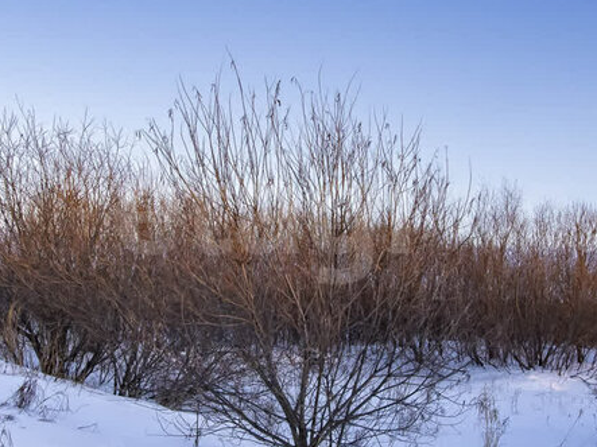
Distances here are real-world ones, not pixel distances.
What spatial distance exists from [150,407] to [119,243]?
128 inches

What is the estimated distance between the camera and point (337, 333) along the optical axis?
432 cm

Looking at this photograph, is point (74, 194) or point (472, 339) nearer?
point (74, 194)

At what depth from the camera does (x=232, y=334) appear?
474cm

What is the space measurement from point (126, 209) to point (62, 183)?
4.48 feet

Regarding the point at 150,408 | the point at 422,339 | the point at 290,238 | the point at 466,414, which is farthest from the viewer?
the point at 466,414

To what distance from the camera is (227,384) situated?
5108mm

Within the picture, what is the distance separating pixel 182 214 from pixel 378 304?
1731 mm

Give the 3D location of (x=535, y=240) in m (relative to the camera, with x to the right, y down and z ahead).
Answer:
(5.55, 0.43, 14.57)

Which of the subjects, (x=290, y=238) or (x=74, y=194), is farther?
(x=74, y=194)

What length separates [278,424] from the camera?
15.4 feet

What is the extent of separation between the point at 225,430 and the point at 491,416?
4.43m

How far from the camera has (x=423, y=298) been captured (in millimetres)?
4749

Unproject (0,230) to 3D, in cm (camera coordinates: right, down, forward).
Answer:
(-518, 13, 1018)

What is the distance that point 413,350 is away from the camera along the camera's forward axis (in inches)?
202

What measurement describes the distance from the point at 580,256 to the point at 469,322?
336 centimetres

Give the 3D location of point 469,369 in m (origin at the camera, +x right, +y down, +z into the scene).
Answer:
(3.79, 3.29, 13.49)

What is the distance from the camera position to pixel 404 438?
5.67 metres

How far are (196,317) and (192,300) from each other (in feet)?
0.98

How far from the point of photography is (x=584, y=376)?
1283 centimetres

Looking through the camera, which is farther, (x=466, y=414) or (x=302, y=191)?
(x=466, y=414)

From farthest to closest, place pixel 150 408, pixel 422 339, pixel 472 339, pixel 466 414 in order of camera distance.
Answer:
1. pixel 472 339
2. pixel 466 414
3. pixel 150 408
4. pixel 422 339

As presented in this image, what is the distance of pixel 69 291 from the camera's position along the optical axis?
9.01 metres
